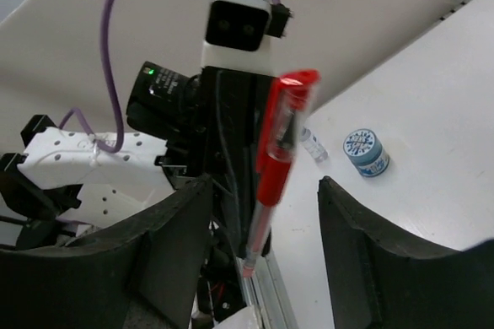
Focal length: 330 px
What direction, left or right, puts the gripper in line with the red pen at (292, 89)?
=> Right
